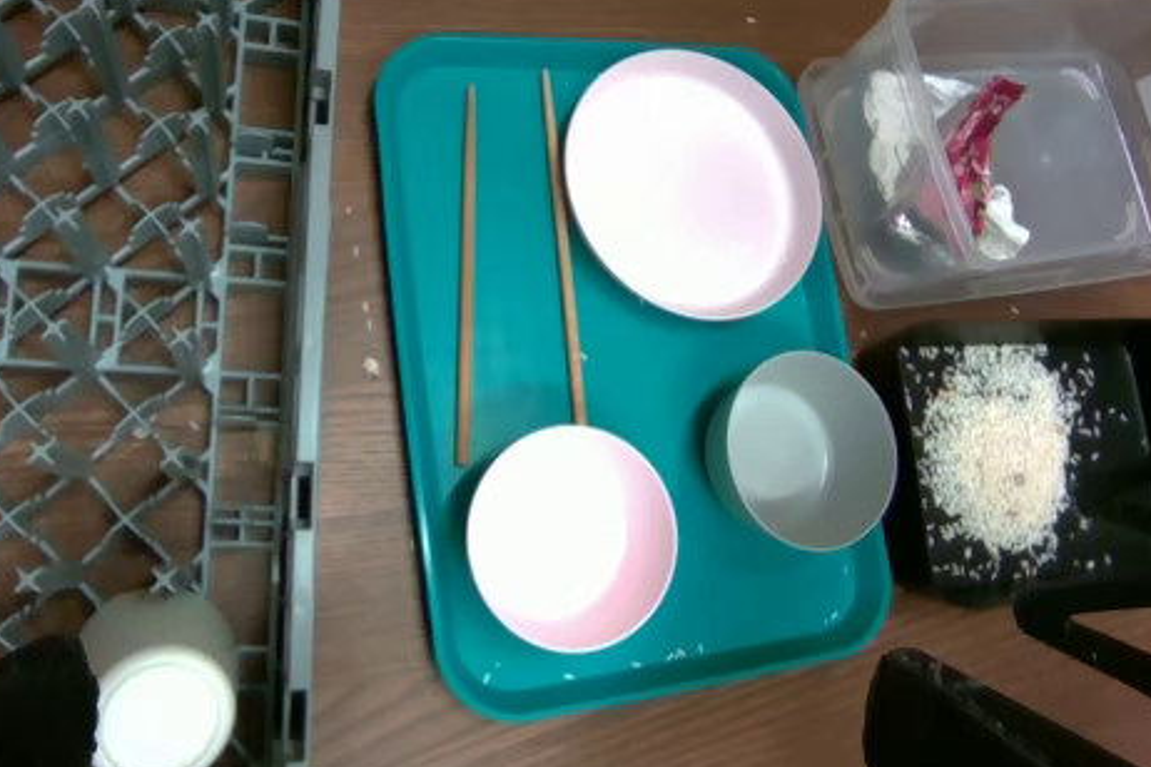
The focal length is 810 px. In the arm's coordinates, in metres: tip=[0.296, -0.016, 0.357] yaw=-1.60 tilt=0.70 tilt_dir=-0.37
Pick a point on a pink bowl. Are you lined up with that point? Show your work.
Pink bowl: pixel (571, 511)
Where the gripper would land if lowered straight down: (312, 588)
Offset right in the picture ≈ 0.148 m
Offset up in the picture ≈ 0.039 m
Picture right, in the arm's axes = (cos(yaw), sin(yaw)) = (cos(-1.60), sin(-1.60)) = (-0.029, -1.000)
Picture up, in the arm's axes = (-sin(yaw), cos(yaw)) = (1.000, -0.029)
Move = offset right × picture right + offset up × picture up = 0.148 × (-0.029, -1.000) + 0.039 × (1.000, -0.029) = (0.035, -0.149) m
Goal = tip + move = (0.296, -0.016) + (0.035, -0.149) = (0.331, -0.165) m
Distance to move = √(0.035² + (-0.149)²) = 0.153 m
Lined up (within 0.02 m)? 0.153 ≥ 0.02, so no
